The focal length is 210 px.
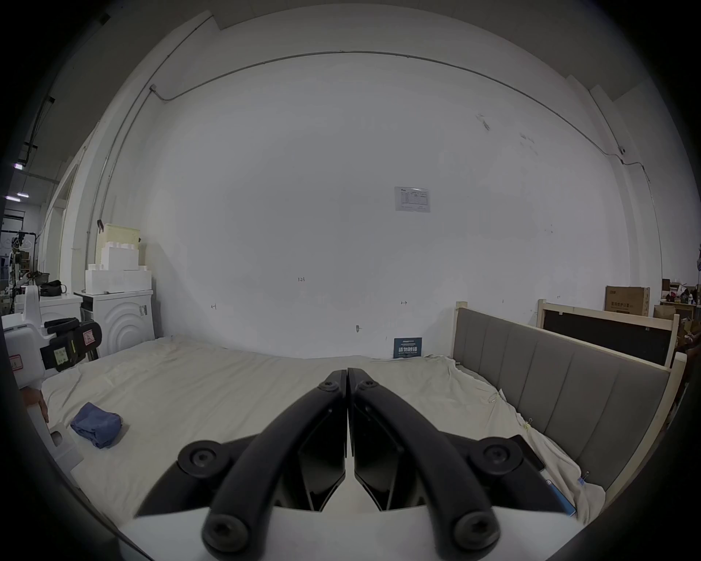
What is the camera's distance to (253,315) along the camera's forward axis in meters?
1.209

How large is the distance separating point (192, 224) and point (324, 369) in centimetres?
137.7

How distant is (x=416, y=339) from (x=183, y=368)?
130.5 cm

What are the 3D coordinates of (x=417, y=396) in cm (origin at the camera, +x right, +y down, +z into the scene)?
(26.2, 44.8, 70.4)

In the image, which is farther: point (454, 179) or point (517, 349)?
point (454, 179)

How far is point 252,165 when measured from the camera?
119.9 centimetres

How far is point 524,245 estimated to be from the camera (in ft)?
3.820

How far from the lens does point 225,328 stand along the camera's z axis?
1.212m

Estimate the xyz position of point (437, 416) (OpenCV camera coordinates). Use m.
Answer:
(0.290, 0.451, 0.557)

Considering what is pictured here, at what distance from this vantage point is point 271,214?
1.203 meters

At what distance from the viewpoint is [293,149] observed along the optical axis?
119.3cm

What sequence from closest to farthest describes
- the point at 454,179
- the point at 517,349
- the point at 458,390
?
the point at 517,349 < the point at 458,390 < the point at 454,179

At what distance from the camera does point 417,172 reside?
1179mm

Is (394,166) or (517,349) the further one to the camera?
(394,166)

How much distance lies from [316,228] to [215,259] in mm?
730

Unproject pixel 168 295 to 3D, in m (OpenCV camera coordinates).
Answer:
(-1.437, 0.112, 1.223)

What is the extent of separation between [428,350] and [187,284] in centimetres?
173.9

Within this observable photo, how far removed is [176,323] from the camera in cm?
122.1

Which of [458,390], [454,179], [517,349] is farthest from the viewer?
[454,179]

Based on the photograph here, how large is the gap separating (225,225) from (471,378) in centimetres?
165.6

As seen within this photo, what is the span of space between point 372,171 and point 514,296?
4.269 ft

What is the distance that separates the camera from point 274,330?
1206mm

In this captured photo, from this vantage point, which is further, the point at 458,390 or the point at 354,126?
the point at 354,126
